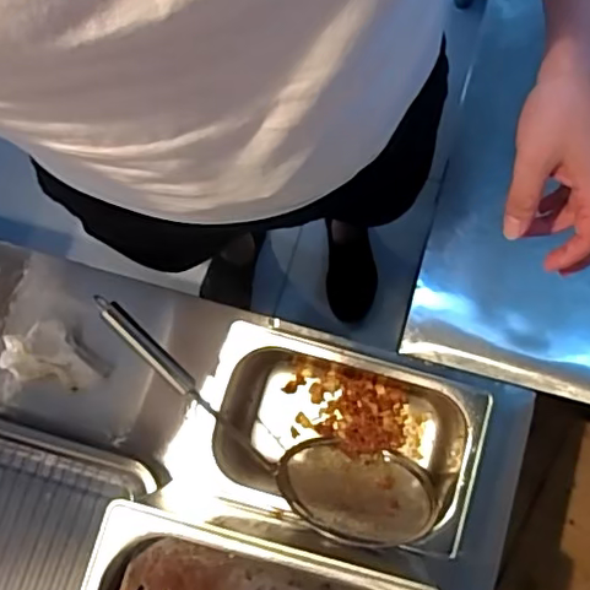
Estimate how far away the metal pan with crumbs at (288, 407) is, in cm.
69.8
